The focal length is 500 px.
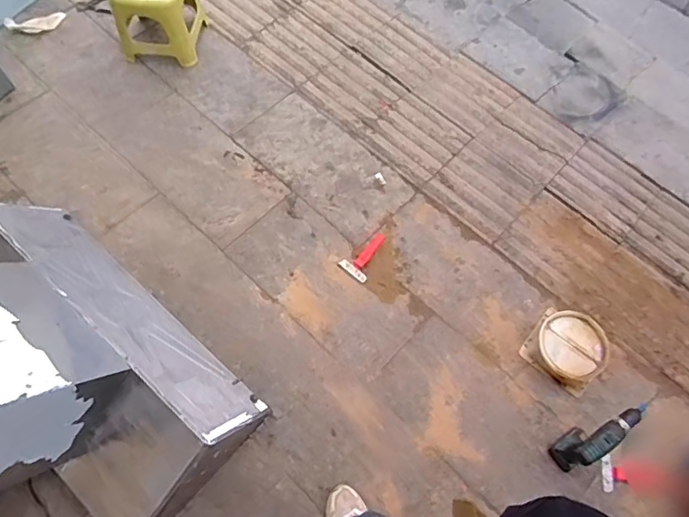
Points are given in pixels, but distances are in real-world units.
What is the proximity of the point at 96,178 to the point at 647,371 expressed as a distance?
175.4 centimetres

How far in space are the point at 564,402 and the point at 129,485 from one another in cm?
111.1

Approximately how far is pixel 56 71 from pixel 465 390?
1.748m

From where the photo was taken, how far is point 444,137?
68.31 inches

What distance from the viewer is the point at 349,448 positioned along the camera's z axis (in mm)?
1300

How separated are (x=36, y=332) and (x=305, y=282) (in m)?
0.680

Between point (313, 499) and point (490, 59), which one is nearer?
point (313, 499)

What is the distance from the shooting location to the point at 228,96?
1.802 meters

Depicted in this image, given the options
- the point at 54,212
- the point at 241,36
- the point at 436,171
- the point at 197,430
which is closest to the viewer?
the point at 197,430

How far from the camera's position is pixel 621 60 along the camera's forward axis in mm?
2025

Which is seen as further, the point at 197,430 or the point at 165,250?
the point at 165,250

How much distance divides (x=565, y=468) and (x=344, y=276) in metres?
0.787

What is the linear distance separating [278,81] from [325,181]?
0.468m

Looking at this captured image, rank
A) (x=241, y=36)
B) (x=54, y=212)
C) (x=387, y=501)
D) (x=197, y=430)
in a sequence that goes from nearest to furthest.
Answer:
(x=197, y=430), (x=387, y=501), (x=54, y=212), (x=241, y=36)

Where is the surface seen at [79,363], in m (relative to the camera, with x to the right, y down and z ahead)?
(-0.539, 0.213, 1.049)

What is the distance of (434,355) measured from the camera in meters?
1.419

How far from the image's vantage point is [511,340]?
57.35 inches

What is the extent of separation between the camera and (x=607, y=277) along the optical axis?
1.529 metres

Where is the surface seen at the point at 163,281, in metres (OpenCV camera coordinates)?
(-0.528, 0.066, 1.495)

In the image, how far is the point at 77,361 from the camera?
1.048 meters

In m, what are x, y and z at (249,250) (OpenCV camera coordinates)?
(-0.282, -0.025, 1.527)

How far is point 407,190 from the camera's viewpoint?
164.2 cm

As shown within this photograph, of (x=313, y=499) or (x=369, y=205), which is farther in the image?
(x=369, y=205)
